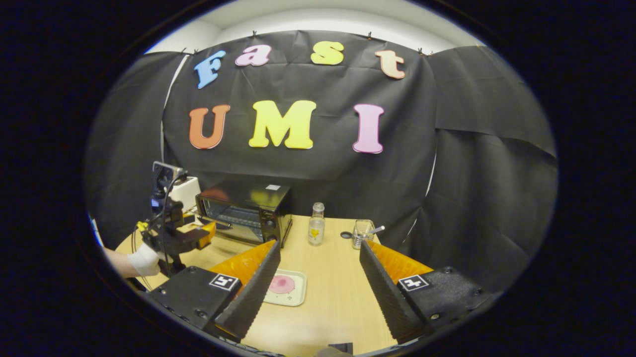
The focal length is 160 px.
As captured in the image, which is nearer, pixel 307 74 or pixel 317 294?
pixel 317 294

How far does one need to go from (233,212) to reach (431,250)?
3.549ft

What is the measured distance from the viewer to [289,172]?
0.818 meters

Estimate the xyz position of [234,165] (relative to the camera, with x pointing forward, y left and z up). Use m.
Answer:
(0.798, 0.475, 0.103)

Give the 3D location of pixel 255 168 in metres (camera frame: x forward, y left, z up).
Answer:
(0.807, 0.342, 0.083)

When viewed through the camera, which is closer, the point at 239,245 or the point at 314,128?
the point at 239,245

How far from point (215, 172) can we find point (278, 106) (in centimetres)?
55.2

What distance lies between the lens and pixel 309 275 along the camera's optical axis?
0.404 metres

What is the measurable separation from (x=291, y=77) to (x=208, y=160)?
28.26 inches

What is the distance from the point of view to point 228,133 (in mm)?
749

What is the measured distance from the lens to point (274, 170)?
0.814 metres

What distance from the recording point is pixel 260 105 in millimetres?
720

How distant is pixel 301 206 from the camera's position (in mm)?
860

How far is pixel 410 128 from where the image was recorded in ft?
2.510

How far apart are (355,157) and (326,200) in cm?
29.8

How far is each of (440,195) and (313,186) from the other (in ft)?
2.399

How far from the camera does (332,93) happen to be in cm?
73.0

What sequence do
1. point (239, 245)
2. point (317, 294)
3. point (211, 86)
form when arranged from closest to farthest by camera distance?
point (317, 294)
point (239, 245)
point (211, 86)

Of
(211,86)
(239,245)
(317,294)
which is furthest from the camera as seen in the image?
(211,86)

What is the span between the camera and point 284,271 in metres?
0.406

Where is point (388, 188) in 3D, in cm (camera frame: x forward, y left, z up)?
(85.2, -39.8, -4.3)

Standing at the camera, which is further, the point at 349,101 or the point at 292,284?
the point at 349,101

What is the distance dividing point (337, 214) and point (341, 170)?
0.279 meters
